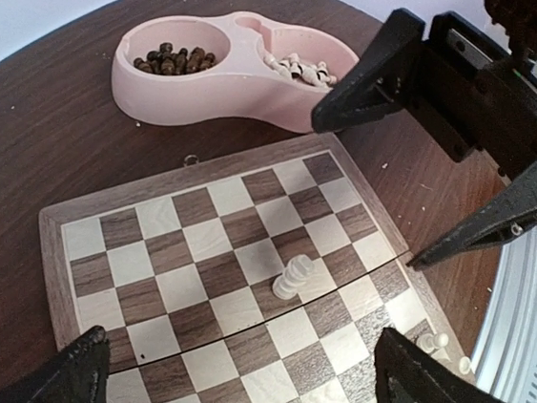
<question>How far should the fingers shift up or down, in the wrist frame, to be in line with the pink bowl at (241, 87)?</question>
<answer>up 4.5cm</answer>
<question>How far should the hand move laterally to line up with the pink bowl?</question>
<answer>left 0.3cm</answer>
<question>How far ahead of your fingertips is the pink bowl, counting only the way the gripper faces?</question>
<answer>27.0cm</answer>
